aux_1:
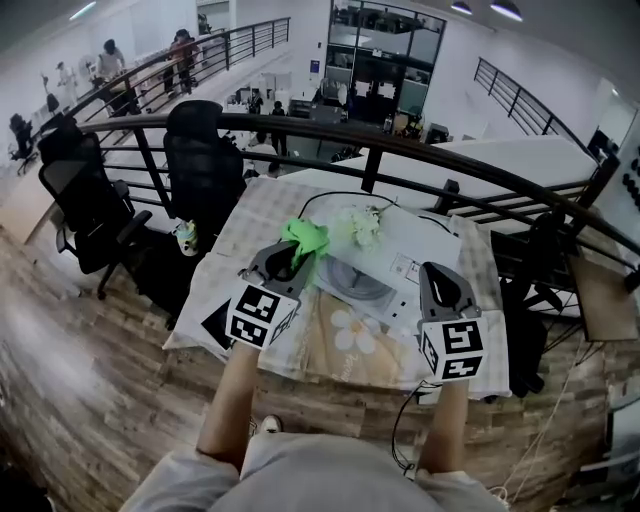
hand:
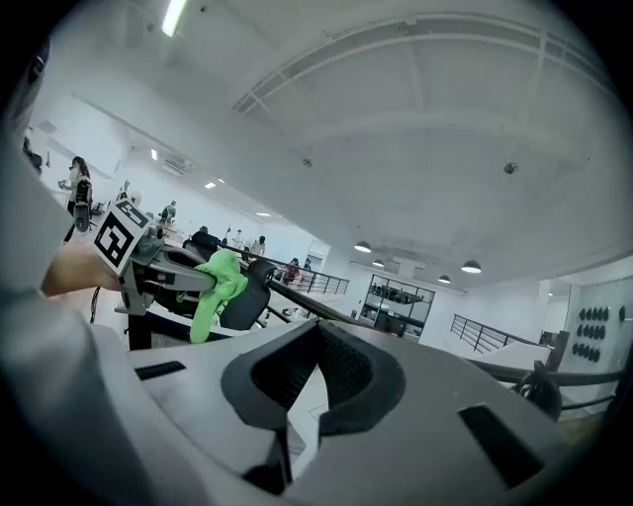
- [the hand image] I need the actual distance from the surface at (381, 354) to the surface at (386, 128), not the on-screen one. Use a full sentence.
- The surface at (381, 354) and the surface at (386, 128) are 293.4 cm apart.
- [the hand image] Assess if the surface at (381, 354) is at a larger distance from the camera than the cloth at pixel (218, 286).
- No
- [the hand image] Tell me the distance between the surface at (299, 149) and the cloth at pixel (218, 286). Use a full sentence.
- The surface at (299, 149) and the cloth at pixel (218, 286) sit about 356.9 cm from each other.
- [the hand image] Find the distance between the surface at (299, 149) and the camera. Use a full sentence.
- The camera depth at the surface at (299, 149) is 296.4 cm.
